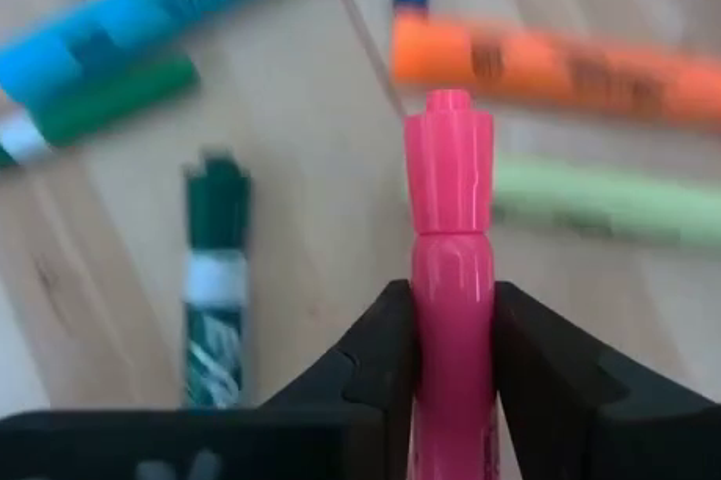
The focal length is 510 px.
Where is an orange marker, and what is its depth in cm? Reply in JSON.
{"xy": [607, 80], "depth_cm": 13.7}
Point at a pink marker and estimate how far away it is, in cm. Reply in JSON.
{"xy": [447, 240], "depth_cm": 9.6}
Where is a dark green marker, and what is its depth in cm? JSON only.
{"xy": [215, 295], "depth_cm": 13.5}
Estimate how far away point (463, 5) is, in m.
0.154
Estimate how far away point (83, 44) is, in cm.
13.9
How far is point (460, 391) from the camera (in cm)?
9.4
